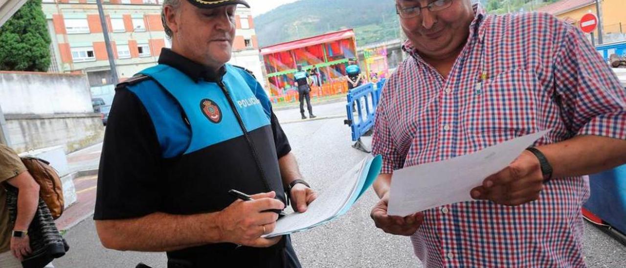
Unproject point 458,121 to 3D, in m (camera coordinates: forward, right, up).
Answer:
(1.17, 0.46, 0.04)

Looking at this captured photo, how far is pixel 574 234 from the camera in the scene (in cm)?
113

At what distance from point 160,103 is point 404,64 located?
0.93 m

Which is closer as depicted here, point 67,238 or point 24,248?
point 24,248

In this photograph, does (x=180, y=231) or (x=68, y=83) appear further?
(x=68, y=83)

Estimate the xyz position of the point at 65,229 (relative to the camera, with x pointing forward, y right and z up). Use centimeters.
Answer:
(539, -356, -138)

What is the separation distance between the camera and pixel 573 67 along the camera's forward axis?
107cm

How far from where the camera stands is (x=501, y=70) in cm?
115

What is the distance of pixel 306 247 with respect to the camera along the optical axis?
373cm

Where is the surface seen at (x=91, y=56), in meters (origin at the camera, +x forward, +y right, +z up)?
(36.72, -21.67, 7.59)

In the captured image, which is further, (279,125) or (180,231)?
(279,125)

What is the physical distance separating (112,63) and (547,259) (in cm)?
1551

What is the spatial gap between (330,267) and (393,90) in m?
2.25

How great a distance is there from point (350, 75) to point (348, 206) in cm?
1271

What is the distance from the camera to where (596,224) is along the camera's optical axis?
331cm

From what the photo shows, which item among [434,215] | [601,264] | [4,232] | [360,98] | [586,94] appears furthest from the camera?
[360,98]

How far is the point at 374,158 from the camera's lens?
3.94 ft

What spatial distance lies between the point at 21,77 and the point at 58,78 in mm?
1600

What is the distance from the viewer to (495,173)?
99cm

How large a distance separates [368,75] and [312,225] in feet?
66.9

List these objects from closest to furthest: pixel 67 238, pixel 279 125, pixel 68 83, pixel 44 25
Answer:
1. pixel 279 125
2. pixel 67 238
3. pixel 68 83
4. pixel 44 25

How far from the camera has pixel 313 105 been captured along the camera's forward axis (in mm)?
18891

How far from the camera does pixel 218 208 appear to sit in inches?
52.2
